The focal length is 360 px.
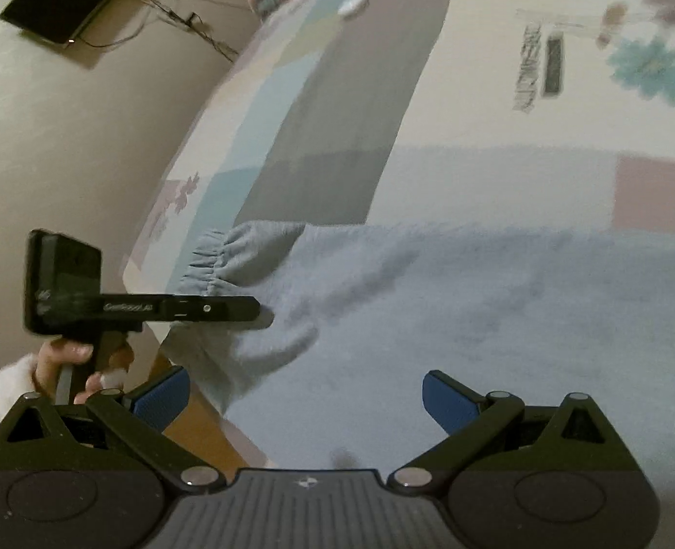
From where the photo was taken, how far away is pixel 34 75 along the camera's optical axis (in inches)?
37.17

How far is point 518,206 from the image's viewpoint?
18.9 centimetres

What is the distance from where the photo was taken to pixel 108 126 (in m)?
1.235

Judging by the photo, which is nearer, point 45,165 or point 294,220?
point 294,220

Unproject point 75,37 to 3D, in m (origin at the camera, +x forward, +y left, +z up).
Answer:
(0.966, 1.076, 1.033)

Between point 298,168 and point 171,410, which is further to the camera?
point 298,168

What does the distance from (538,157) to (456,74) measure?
0.408 feet

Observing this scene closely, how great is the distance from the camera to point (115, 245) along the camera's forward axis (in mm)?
1356

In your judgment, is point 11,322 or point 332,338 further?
point 11,322

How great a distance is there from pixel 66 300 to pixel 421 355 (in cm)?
24.9

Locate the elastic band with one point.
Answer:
(218, 259)

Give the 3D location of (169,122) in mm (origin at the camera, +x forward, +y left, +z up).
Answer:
(1404, 747, 701)

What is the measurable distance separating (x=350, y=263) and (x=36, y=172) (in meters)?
1.554

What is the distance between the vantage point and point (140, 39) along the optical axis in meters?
1.219

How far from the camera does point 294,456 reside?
0.746ft

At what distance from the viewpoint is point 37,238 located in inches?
8.45

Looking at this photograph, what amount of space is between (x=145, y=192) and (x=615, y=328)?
1.647 meters

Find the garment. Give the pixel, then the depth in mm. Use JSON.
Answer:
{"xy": [489, 322], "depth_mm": 172}

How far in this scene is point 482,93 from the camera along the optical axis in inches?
9.34
